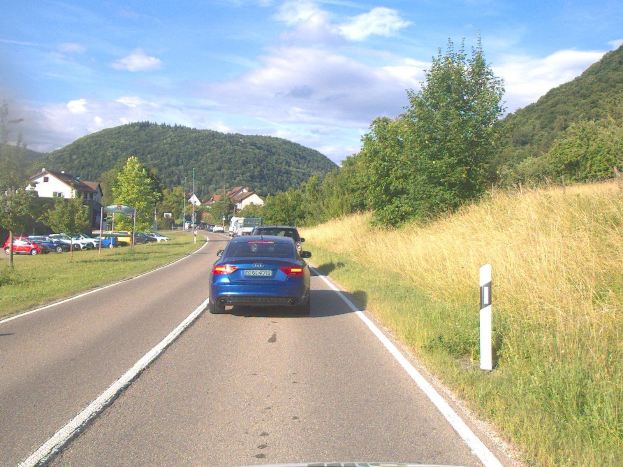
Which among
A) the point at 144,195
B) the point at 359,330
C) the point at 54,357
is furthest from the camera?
the point at 144,195

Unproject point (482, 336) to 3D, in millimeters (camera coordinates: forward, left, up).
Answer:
(7573, -2070, -1181)

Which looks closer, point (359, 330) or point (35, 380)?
point (35, 380)

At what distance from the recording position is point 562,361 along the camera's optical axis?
17.9 feet

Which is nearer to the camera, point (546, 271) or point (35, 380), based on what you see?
point (35, 380)

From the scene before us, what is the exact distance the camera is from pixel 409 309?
1106cm

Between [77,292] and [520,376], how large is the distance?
455 inches

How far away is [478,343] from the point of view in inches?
301

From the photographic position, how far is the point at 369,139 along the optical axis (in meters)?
36.0

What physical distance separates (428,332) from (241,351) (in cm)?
245

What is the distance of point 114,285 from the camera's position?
16795 millimetres

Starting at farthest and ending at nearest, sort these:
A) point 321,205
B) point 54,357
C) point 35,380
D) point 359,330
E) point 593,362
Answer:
point 321,205 → point 359,330 → point 54,357 → point 35,380 → point 593,362

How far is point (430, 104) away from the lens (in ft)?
92.6

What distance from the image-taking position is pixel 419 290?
13522mm

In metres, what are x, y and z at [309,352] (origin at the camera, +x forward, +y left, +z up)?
(8.00, 0.02, -1.44)

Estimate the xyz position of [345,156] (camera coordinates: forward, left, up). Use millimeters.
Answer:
(70676, -3904, 8240)

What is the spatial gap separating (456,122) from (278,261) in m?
17.3

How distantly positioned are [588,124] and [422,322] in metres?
44.7

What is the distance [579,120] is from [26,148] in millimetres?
39123

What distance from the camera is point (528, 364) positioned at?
6357mm

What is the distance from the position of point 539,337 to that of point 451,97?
2145cm

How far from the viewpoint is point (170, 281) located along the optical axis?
59.8ft

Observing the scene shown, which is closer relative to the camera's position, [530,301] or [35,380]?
[35,380]
